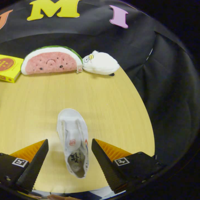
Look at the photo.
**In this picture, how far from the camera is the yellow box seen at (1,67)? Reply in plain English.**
7.8 inches or so.

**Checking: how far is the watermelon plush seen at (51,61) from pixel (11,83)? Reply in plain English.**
Estimated: 9.5 inches.

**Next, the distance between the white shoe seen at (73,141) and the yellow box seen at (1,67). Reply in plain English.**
That's roughly 20.1 inches.

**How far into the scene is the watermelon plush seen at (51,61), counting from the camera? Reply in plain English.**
The depth is 12.3 inches.

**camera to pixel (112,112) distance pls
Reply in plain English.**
It's 14.1 inches away.

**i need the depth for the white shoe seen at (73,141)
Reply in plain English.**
The white shoe seen at (73,141) sits about 6.7 inches away.

